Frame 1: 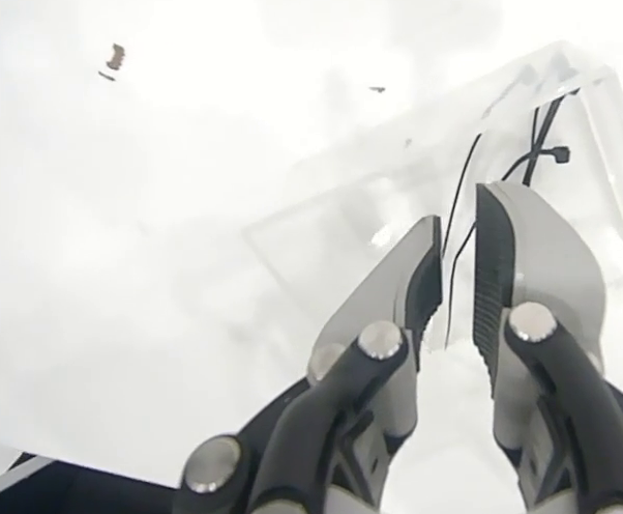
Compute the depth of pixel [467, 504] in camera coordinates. 22.5 centimeters
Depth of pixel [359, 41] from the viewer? 12.7 centimeters
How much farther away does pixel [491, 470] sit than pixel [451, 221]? 6.1 centimeters
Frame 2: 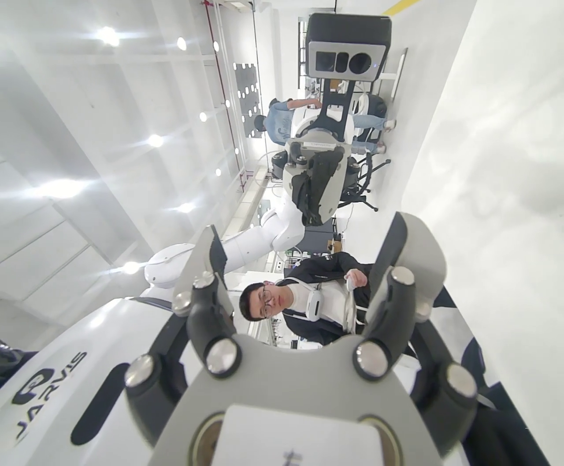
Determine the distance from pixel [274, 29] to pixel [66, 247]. 615.9 centimeters
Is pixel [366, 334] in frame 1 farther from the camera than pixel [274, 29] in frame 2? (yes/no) No
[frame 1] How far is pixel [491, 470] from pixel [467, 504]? 2.9 centimeters
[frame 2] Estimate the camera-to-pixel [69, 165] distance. 273.5 centimeters
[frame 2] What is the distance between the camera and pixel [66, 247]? 285.8 centimeters
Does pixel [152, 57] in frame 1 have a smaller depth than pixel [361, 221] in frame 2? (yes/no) Yes
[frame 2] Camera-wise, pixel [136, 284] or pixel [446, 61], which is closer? Pixel [446, 61]
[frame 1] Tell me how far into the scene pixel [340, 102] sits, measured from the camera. 13.8 centimeters
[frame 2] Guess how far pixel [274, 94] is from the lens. 555.3 centimeters
